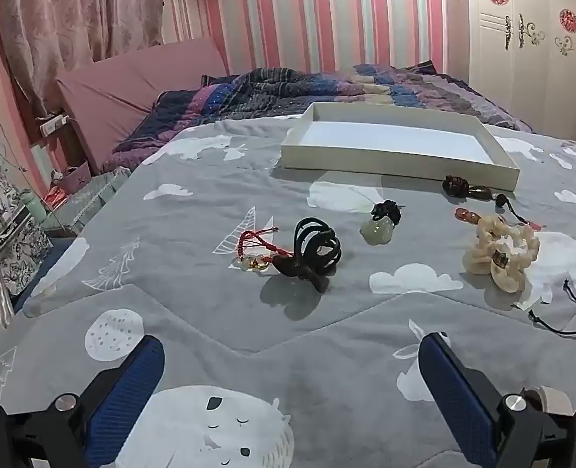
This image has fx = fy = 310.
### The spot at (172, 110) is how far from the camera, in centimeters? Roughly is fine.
160

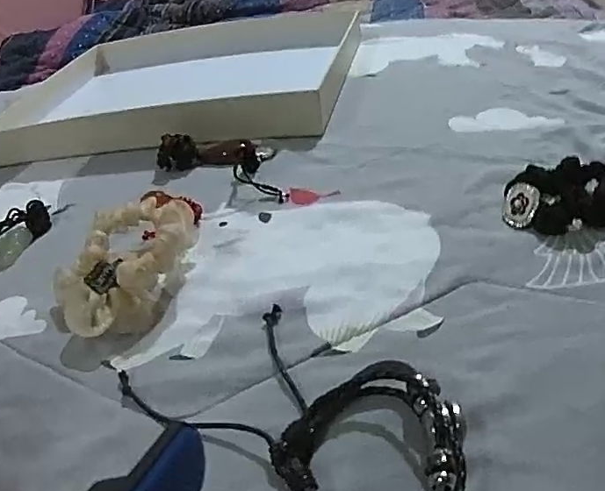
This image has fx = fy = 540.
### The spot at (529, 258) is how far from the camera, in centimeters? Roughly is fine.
24

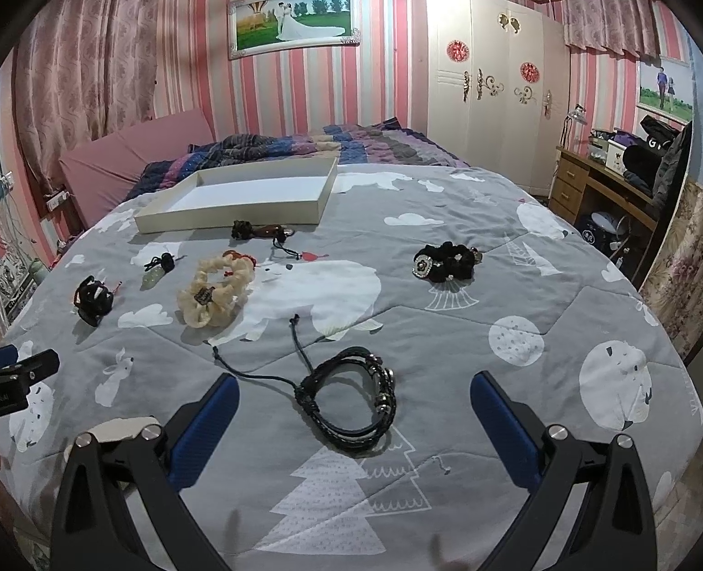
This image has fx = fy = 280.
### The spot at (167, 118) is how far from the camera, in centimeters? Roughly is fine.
178

